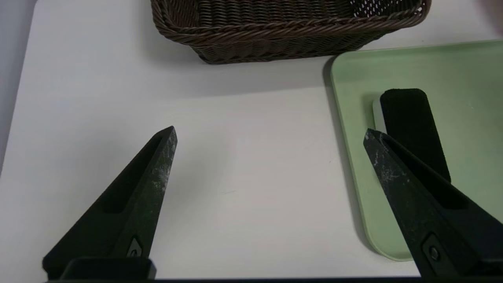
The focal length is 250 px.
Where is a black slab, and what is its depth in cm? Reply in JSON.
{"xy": [408, 121], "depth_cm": 29.7}
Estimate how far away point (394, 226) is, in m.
0.29
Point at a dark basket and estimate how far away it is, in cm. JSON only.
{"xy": [275, 28], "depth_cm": 25.9}
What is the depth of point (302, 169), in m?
0.31
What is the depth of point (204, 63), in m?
0.36
